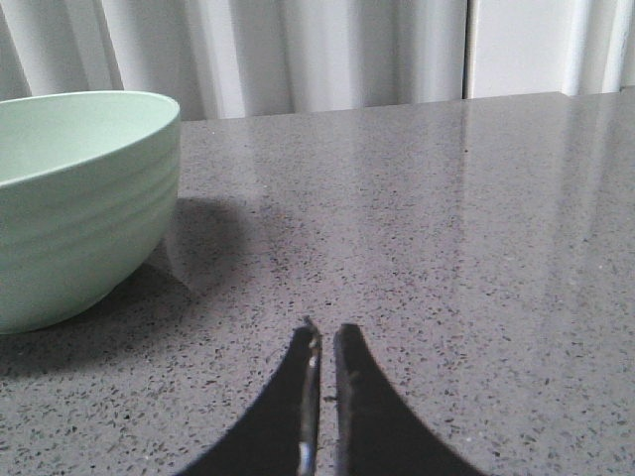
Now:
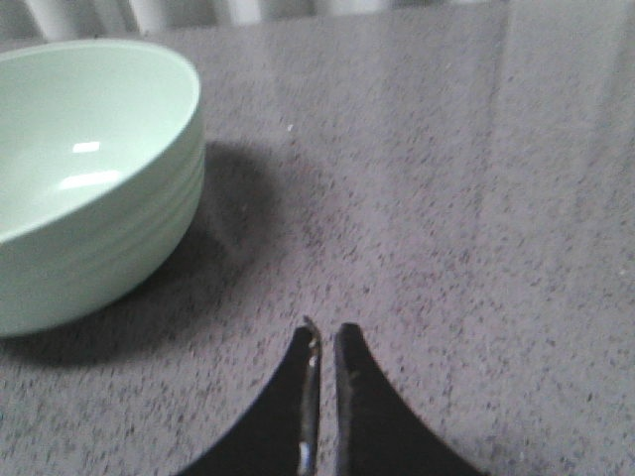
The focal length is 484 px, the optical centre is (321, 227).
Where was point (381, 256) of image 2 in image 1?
[344, 277]
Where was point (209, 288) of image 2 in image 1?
[172, 306]
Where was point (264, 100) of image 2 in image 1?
[242, 168]
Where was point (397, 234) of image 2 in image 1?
[360, 260]
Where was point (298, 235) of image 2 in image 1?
[265, 263]
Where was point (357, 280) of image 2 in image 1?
[320, 295]
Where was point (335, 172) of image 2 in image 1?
[305, 216]
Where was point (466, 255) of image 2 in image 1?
[426, 273]
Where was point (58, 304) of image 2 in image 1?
[15, 292]
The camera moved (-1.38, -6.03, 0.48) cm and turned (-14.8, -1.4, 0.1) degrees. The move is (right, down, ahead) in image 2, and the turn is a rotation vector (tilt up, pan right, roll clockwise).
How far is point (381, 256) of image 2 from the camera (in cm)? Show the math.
Same point in image 1: (344, 277)
Lens distortion: small
With the camera's turn undone = (344, 277) rotated by (14.8, 1.4, -0.1) degrees = (356, 151)
Disparity in y = 151 - 256 = -105 px
Pixels from centre = 151 - 227 = -76 px
Depth = (focal length * move down - pixels from centre * move ahead) / disparity = (484 * (-6.03) - (-76) * 0.48) / (-105) = (-2918.52 - (-36.48)) / (-105) = -2882.04 / (-105) = 27.4 cm
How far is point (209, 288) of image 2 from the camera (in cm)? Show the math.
Same point in image 1: (172, 306)
Lens distortion: small
With the camera's turn undone = (172, 306) rotated by (14.8, 1.4, -0.1) degrees = (186, 180)
Disparity in y = 180 - 288 = -108 px
Pixels from centre = 180 - 227 = -47 px
Depth = (focal length * move down - pixels from centre * move ahead) / disparity = (484 * (-6.03) - (-47) * 0.48) / (-108) = (-2918.52 - (-22.56)) / (-108) = -2895.96 / (-108) = 26.8 cm
